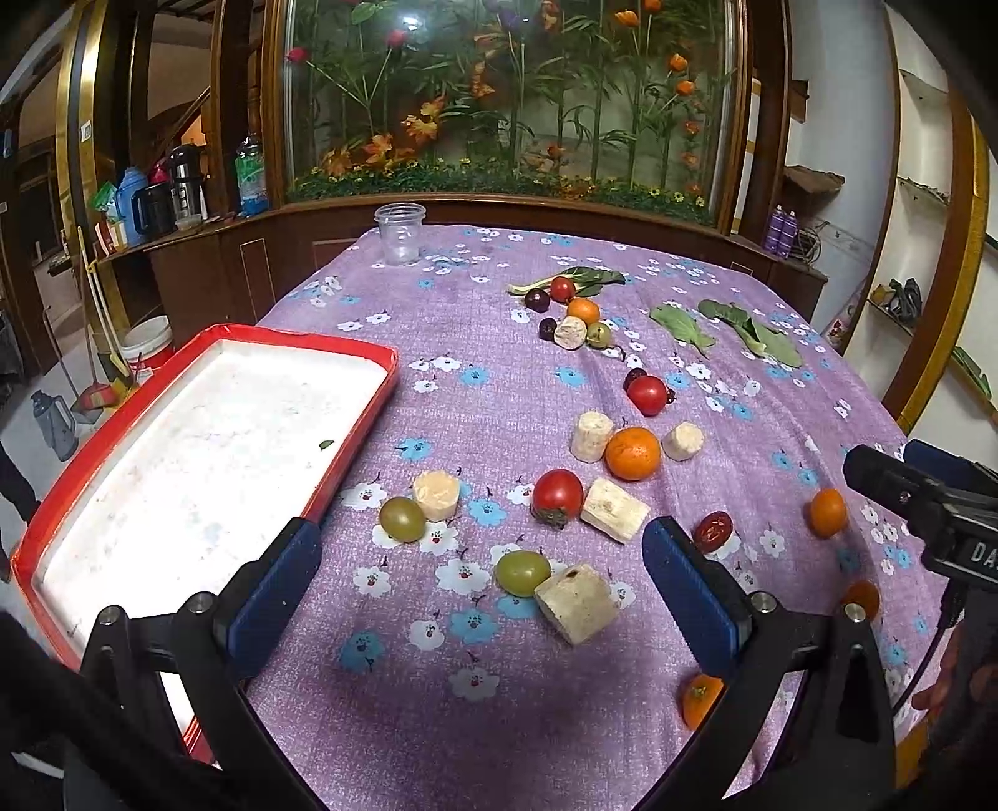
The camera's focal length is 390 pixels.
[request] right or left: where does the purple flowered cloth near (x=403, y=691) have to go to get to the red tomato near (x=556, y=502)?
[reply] right
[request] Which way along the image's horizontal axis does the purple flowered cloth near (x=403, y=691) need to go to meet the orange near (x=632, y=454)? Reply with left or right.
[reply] right
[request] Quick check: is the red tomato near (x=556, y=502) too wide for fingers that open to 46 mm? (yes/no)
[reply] No
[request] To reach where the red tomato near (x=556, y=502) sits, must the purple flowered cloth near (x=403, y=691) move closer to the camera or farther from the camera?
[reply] farther
